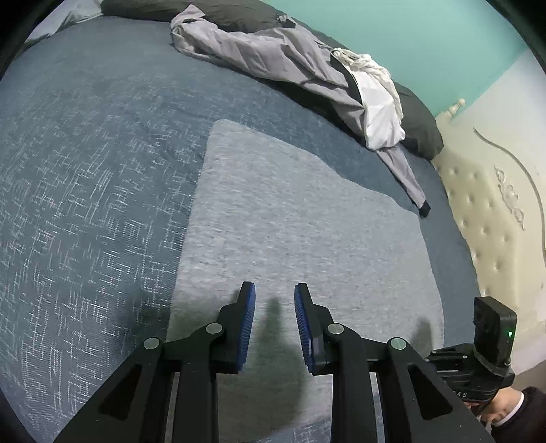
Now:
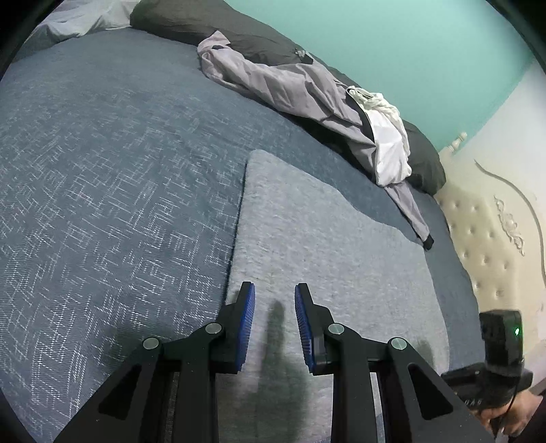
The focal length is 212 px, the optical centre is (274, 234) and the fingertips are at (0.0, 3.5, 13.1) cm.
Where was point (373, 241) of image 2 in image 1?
[360, 211]
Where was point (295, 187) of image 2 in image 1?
[261, 156]
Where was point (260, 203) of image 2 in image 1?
[215, 179]
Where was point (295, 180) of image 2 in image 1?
[263, 148]
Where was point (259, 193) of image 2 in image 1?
[215, 168]
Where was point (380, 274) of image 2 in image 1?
[367, 248]
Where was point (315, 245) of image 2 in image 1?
[284, 219]
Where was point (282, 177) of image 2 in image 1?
[246, 147]
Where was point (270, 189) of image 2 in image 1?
[229, 162]
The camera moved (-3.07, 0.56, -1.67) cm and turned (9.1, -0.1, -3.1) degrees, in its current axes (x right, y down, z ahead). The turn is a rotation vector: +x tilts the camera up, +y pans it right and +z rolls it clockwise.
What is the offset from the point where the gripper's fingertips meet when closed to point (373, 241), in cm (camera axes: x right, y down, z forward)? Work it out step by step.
Same point in image 1: (360, 211)
Lens distortion: too large to triangulate
Depth by eye ≈ 27.0 cm
Right of the camera ≈ 13.7 cm
Down from the camera ≈ 1.0 cm
From the fingertips = (right, down, depth) − fingertips = (13.7, 1.0, 27.0) − (0.0, 3.5, 13.1) = (13.7, -2.5, 13.9) cm
Between the fingers? no
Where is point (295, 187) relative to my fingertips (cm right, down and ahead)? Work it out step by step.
Same point in image 1: (261, 156)
Lens distortion: small
With the camera's turn undone = (261, 156) rotated by (-9.1, 0.1, 3.1) degrees = (265, 192)
Shift in x = 265 − 295 = -30 px
Pixels from centre = 265 − 274 = -9 px
Depth = (focal length × move right − pixels from centre × move ahead) ÷ shift = (212 × (-3.07) − (-9) × (-1.67)) ÷ (-30) = (-650.84 − 15.03) ÷ (-30) = -665.87 ÷ (-30) = 22.2 cm
Right of the camera ≈ 2.2 cm
Down from the camera ≈ -5.1 cm
From the fingertips = (right, down, depth) − fingertips = (2.2, -5.1, 22.2) − (0.0, 3.5, 13.1) = (2.2, -8.6, 9.1) cm
Between the fingers? no
